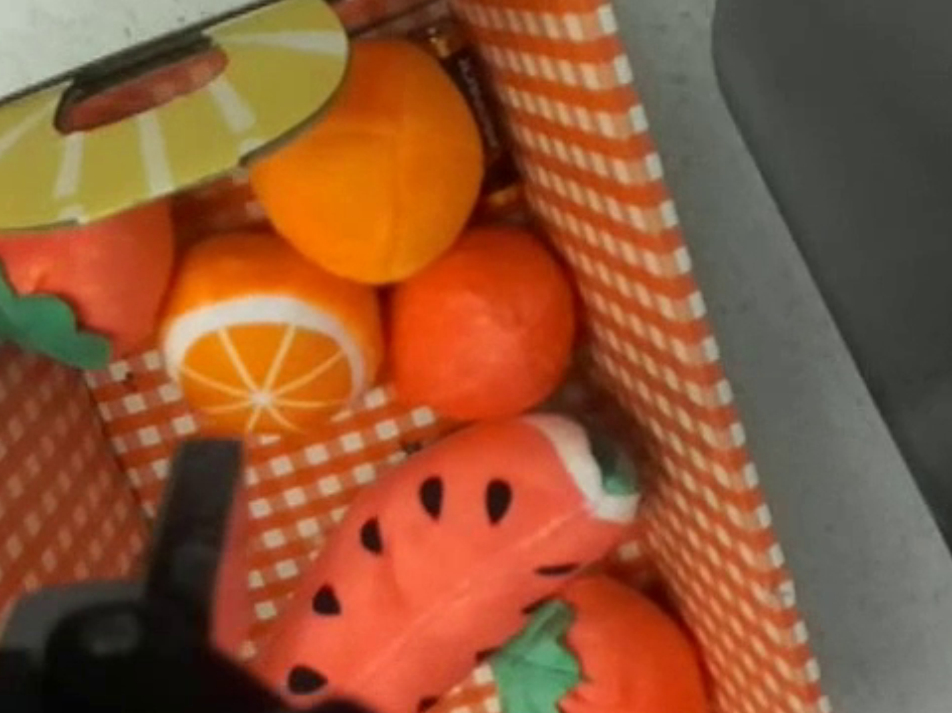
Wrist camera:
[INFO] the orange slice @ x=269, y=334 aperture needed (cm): 5
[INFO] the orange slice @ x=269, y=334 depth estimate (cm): 35
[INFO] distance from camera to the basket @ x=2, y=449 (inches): 14
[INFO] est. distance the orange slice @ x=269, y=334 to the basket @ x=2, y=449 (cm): 7
